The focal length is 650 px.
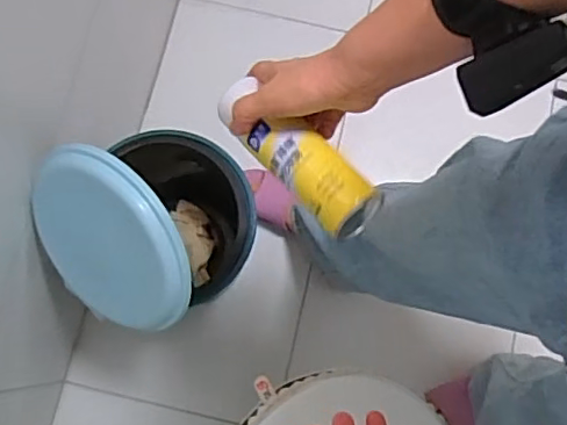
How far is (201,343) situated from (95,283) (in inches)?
15.65

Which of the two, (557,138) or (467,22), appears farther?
(557,138)

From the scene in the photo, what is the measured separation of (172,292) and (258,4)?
0.816 m

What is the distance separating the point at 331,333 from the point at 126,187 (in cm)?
60.3

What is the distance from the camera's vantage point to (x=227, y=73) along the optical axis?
4.687 feet

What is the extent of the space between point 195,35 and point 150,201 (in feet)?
2.379

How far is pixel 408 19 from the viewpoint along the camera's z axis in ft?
1.393

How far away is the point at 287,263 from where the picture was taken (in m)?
1.228

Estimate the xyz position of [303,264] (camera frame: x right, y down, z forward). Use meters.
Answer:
(0.038, 0.098, 1.230)

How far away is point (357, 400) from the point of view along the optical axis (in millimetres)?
779

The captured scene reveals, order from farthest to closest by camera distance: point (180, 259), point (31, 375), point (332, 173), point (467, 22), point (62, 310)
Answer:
1. point (62, 310)
2. point (31, 375)
3. point (180, 259)
4. point (332, 173)
5. point (467, 22)

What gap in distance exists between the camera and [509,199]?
0.497 meters

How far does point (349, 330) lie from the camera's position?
1220mm

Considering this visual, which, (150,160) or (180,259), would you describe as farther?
(150,160)

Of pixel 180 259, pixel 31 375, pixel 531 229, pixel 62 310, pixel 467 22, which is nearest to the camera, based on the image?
pixel 467 22

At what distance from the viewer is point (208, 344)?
1193mm

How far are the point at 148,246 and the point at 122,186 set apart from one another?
0.078 meters

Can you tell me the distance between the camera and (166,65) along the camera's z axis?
137.5 cm

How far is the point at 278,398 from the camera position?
79.6 cm

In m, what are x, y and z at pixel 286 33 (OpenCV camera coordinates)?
(0.006, -0.393, 1.430)

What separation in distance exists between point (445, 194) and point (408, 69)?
217 mm

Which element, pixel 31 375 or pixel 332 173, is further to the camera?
pixel 31 375

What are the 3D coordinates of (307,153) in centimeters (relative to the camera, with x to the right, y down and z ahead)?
(1.9, -4.7, 52.1)
